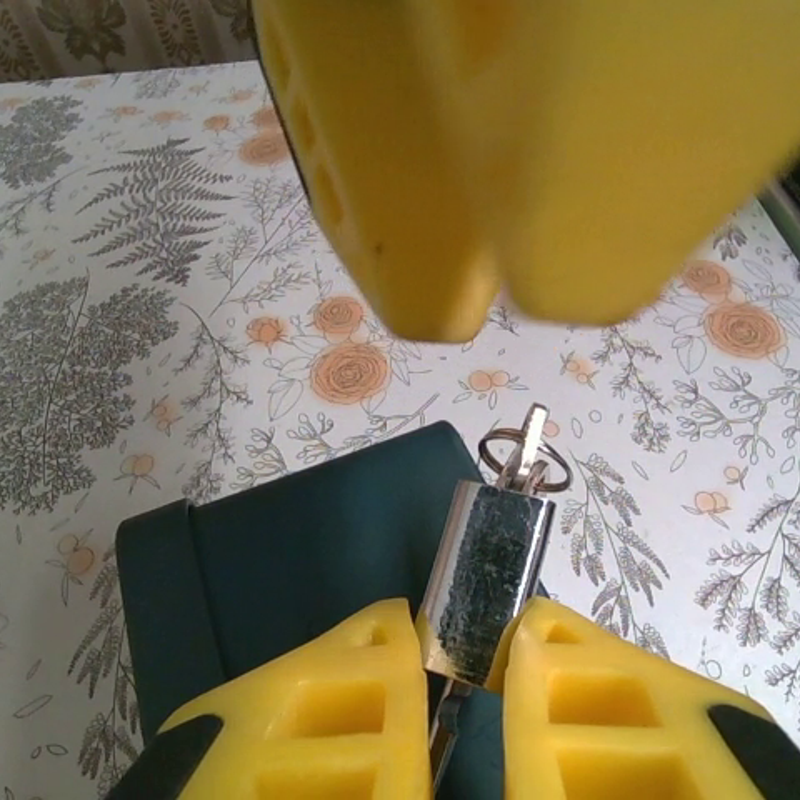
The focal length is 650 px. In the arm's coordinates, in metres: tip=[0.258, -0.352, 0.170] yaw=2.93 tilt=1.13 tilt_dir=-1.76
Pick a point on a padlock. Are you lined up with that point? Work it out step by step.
Padlock: pixel (489, 559)
Spot straight below the gripper: (464, 638)
Offset right in the picture ~ 0.003 m
Offset up in the picture ~ 0.008 m
Picture right, in the arm's axes = (cos(yaw), sin(yaw)) = (cos(2.93), sin(2.93)) = (-0.978, 0.210)
Picture up, in the arm's axes = (-sin(yaw), cos(yaw)) = (-0.210, -0.978)
Move = offset right * picture right + offset up * picture up = 0.003 * (-0.978, 0.210) + 0.008 * (-0.210, -0.978) = (-0.005, -0.007) m
Goal = tip + move = (0.258, -0.352) + (-0.005, -0.007) = (0.253, -0.359) m
Length of the move = sqrt((-0.005)**2 + (-0.007)**2) = 0.009 m
Lined up (within 0.02 m)? 0.009 < 0.02, so yes
